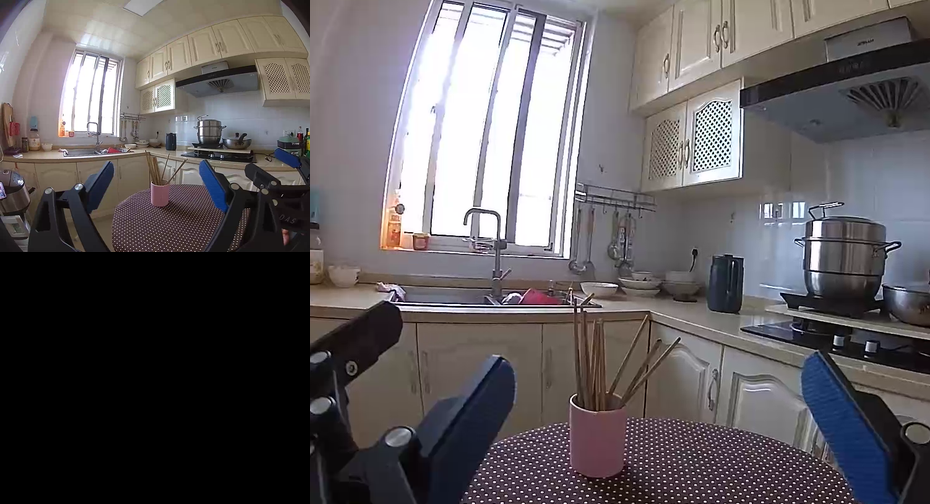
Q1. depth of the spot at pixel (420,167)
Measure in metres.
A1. 1.59 m

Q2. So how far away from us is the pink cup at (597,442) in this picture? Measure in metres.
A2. 0.47 m

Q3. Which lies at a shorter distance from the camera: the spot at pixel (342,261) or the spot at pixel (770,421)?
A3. the spot at pixel (770,421)

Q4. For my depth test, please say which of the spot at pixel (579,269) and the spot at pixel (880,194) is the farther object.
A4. the spot at pixel (579,269)

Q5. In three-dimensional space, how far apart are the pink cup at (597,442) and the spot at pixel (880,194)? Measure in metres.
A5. 1.27 m

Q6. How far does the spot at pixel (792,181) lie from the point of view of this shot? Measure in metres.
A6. 1.52 m

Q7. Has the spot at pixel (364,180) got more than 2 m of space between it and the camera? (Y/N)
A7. N

